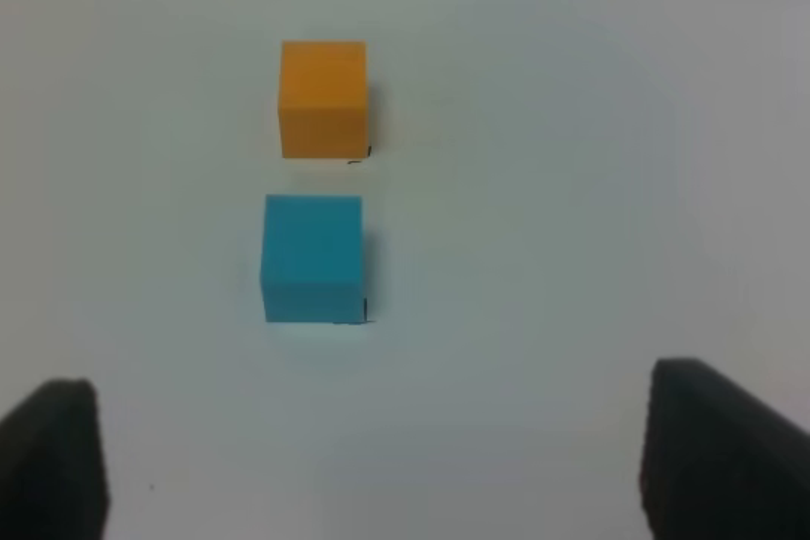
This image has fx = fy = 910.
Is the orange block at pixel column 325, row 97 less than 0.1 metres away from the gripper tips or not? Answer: nope
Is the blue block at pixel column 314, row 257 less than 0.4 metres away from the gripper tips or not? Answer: yep
